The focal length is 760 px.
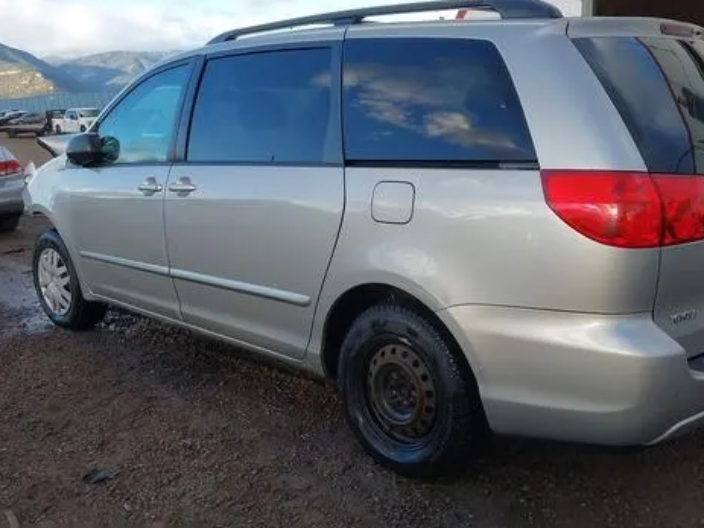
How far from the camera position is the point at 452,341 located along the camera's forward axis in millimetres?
2753

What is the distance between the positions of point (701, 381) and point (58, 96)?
8124cm

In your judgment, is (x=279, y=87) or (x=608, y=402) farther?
(x=279, y=87)

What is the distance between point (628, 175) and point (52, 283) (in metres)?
4.18

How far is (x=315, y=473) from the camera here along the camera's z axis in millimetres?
3168

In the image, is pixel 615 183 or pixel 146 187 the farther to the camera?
pixel 146 187

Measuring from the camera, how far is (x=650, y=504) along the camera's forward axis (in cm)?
281

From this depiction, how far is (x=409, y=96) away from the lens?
2924 millimetres

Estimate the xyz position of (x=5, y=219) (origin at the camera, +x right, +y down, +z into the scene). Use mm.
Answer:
(-4273, -548, 9530)

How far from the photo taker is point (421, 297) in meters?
2.74

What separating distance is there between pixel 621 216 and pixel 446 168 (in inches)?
26.8

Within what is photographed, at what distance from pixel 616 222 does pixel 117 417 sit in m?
2.65

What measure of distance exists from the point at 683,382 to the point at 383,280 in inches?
43.3

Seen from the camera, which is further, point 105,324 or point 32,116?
point 32,116

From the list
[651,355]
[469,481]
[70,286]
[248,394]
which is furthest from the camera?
[70,286]

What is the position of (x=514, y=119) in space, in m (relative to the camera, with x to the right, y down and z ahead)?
(0.56, -0.50, 2.58)

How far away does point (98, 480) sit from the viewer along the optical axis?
3191 mm

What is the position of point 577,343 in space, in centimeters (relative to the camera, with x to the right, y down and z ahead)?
(71, 25, 237)

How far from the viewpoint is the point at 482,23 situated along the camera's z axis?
2.80 metres

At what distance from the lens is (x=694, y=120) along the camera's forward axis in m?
2.53

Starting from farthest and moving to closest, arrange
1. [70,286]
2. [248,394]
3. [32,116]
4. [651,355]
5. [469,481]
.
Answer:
[32,116] > [70,286] > [248,394] > [469,481] > [651,355]

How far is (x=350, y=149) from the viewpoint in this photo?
308cm

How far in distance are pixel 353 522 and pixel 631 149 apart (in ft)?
5.39
